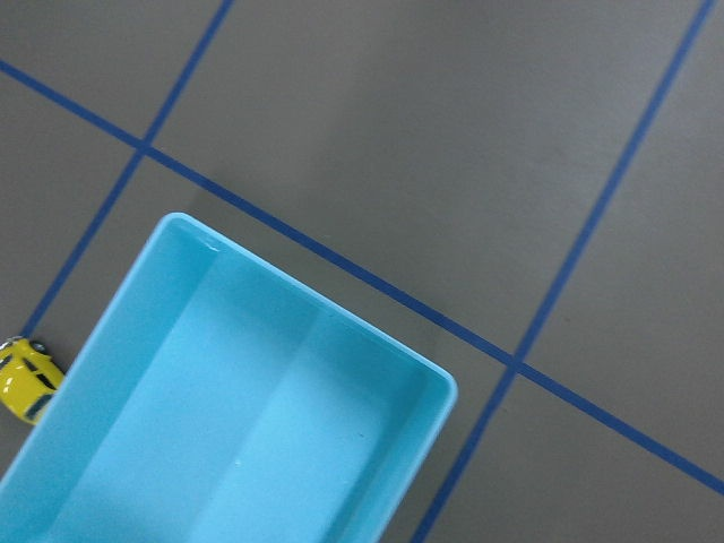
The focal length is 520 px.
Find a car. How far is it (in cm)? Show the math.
Location: (31, 379)
Opposite edges: (7, 405), (42, 344)
Span in the image = sqrt((42 - 7)^2 + (405 - 344)^2) = 70 px
Physical span: about 5.8 cm
Distance from the camera = focal length * physical span / span in the image = 520 * 5.8 / 70 = 43.1 cm
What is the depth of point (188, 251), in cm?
42.1
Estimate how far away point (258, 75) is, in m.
0.501
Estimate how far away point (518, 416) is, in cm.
44.2
